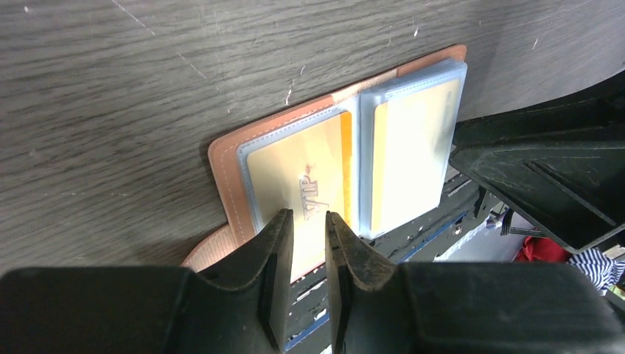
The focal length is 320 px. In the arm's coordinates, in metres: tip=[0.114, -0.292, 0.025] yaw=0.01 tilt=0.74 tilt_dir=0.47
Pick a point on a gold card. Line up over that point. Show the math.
Gold card: pixel (300, 167)
Spot straight below the gripper: (296, 208)
Gap right in the image ≈ 0.003 m
Gap up in the image ≈ 0.022 m
Image right, in the arm's axes = (cos(yaw), sin(yaw)) = (cos(0.01), sin(0.01)) = (1.000, 0.010)
Image up, in the arm's axes = (-sin(yaw), cos(yaw)) = (-0.010, 1.000)
Move = gap right · image right + gap up · image up = 0.003 · (1.000, 0.010) + 0.022 · (-0.010, 1.000) = (0.003, 0.022) m
New position = tip + move = (0.114, -0.292) + (0.003, 0.022) = (0.117, -0.270) m
Length of the move = √(0.003² + 0.022²) = 0.022 m
Lined up before the move (within 0.02 m)? 0.022 ≥ 0.02, so no
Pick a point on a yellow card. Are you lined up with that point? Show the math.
Yellow card: pixel (413, 118)
Spot straight below the gripper: (296, 208)
Gap right in the image ≈ 0.067 m
Gap up in the image ≈ 0.033 m
Image right, in the arm's axes = (cos(yaw), sin(yaw)) = (cos(0.01), sin(0.01)) = (1.000, 0.010)
Image up, in the arm's axes = (-sin(yaw), cos(yaw)) = (-0.010, 1.000)
Move = gap right · image right + gap up · image up = 0.067 · (1.000, 0.010) + 0.033 · (-0.010, 1.000) = (0.067, 0.034) m
New position = tip + move = (0.114, -0.292) + (0.067, 0.034) = (0.181, -0.258) m
Length of the move = √(0.067² + 0.034²) = 0.075 m
Lined up (within 0.02 m)? 0.075 ≥ 0.02, so no
